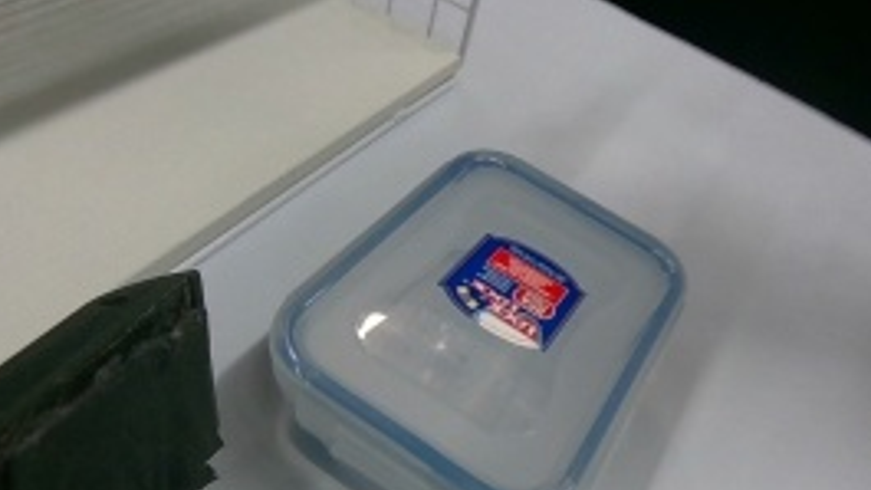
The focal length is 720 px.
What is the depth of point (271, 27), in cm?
33.8
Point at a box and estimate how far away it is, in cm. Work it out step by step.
Location: (481, 337)
Endpoints: (321, 270), (615, 437)
Apparent size = √((615 - 321)² + (437 - 270)²) = 338 px
Real size ≈ 9.4 cm
Depth = focal length × real size / apparent size = 720 × 9.4 / 338 = 20.0 cm
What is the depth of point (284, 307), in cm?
19.2
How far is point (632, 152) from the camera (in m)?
0.374
